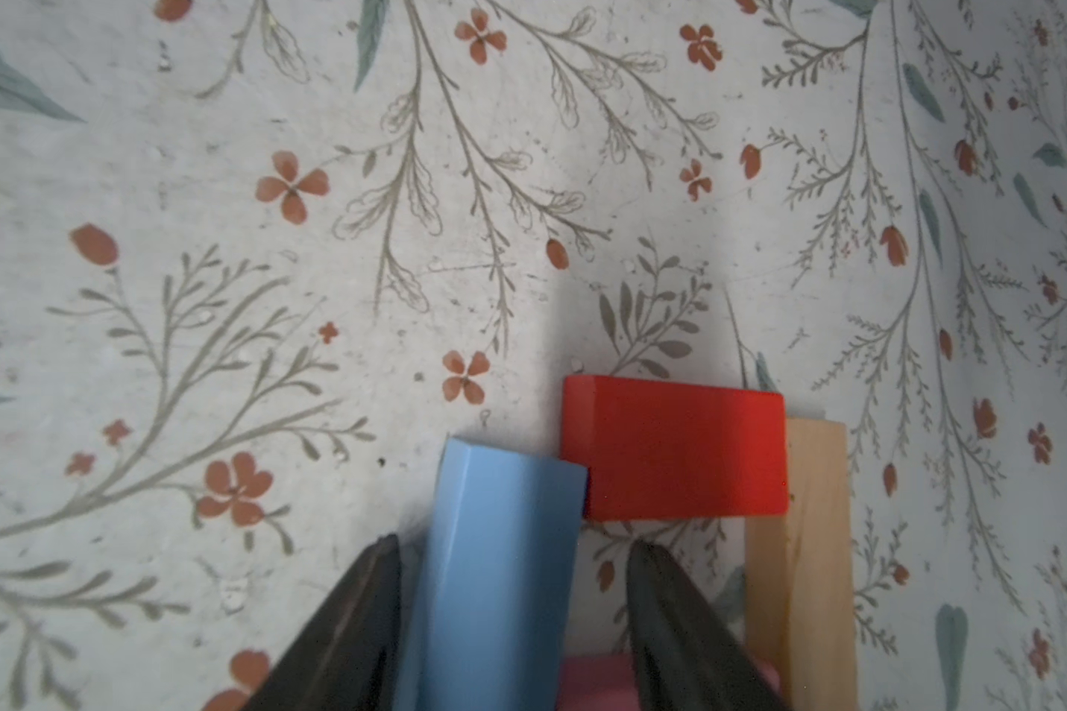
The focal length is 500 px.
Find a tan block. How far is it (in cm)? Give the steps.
Position in the image: (810, 543)
Edge pixels: (745, 582), (852, 578)
Apparent size = sqrt((852 - 745)^2 + (582 - 578)^2) = 107 px
True size ≈ 2.8 cm
Depth = focal length * true size / apparent size = 500 * 2.8 / 107 = 13.1 cm
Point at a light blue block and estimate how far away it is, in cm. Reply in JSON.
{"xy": [499, 543], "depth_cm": 9.8}
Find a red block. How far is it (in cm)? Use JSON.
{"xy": [675, 454], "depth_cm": 11.8}
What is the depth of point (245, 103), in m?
0.11
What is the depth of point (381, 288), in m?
0.11
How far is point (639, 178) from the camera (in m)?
0.15
